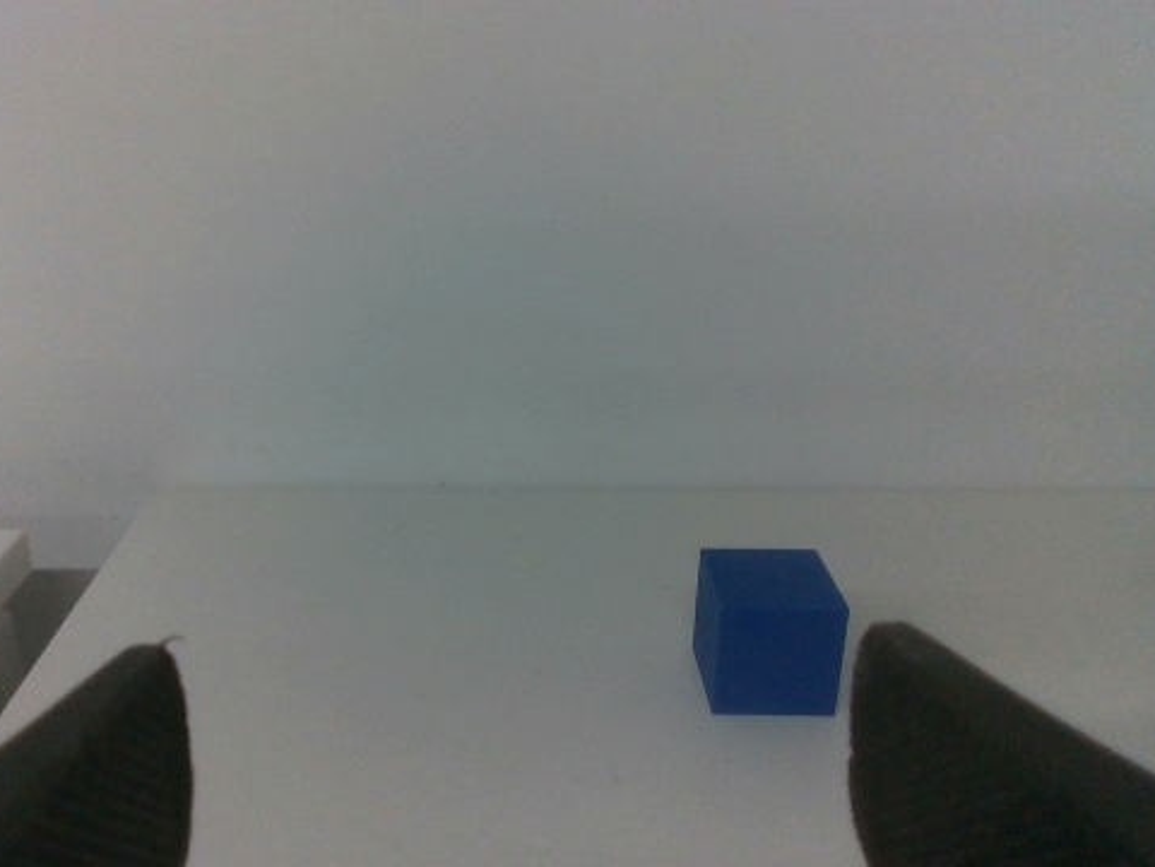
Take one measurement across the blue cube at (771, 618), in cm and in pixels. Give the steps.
Real span ~ 6.9 cm
Endpoints: (771, 550), (771, 714)
Span in the image = 714 - 550 = 164 px
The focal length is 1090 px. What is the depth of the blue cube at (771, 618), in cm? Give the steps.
Depth = focal length * real span / span in the image = 1090 * 6.9 / 164 = 45.9 cm
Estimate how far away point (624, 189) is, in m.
0.589
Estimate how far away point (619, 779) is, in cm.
41.5
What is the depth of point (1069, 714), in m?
0.451
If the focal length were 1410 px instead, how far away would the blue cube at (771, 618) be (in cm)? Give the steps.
Depth = focal length * real span / span in the image = 1410 * 6.9 / 164 = 59.3 cm
